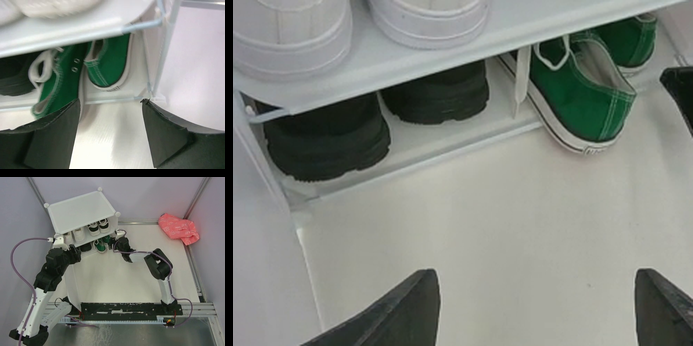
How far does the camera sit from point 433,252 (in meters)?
0.452

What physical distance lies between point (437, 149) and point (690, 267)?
9.96 inches

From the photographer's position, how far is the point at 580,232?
470mm

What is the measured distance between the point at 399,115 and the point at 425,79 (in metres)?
0.051

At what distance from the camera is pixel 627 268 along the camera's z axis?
46.1 cm

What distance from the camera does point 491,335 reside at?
430 mm

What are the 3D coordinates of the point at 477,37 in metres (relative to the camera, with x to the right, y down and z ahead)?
(0.010, -0.083, 0.342)

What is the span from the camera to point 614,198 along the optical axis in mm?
486

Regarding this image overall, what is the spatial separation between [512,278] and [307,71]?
241 mm

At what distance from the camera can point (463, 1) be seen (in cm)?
30.4

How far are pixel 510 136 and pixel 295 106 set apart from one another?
0.236 metres

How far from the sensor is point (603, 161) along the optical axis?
49.9 cm

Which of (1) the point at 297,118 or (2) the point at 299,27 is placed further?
(1) the point at 297,118

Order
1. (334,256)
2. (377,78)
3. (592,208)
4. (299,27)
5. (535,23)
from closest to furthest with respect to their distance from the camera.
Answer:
1. (299,27)
2. (377,78)
3. (535,23)
4. (334,256)
5. (592,208)

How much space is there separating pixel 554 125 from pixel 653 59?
145 millimetres

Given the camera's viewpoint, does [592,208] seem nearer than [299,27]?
No

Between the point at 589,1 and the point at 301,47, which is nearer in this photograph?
the point at 301,47

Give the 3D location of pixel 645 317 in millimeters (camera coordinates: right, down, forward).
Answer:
(44, 35, 125)

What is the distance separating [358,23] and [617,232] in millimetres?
283

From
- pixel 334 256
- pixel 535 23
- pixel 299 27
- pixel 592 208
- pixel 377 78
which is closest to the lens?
pixel 299 27

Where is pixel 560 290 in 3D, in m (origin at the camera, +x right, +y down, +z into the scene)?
(0.083, 0.100, 0.448)

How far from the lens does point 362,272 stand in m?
0.440

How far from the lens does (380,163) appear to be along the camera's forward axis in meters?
0.476
